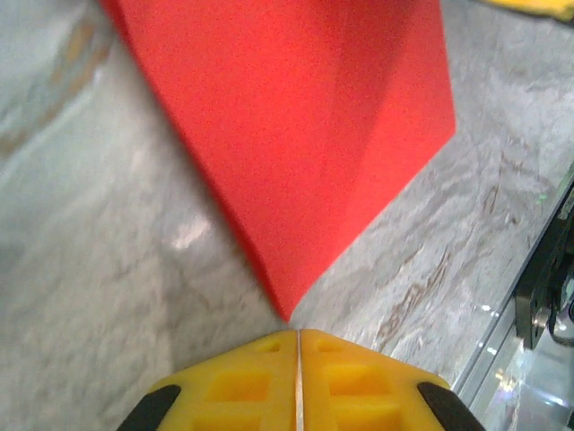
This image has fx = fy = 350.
Measured in 3D, the distance from the point at (410, 402) to the point at (205, 69) is 68 millimeters.
Of the two, the point at (344, 303) and the point at (416, 325), the farther is the point at (416, 325).
Comparing the point at (205, 69) and the point at (369, 37), the more distant object is the point at (369, 37).
Along the camera's viewing axis, the point at (33, 347) is 55 millimeters out.
The z-distance from the camera to the point at (410, 402) is 58 millimeters.
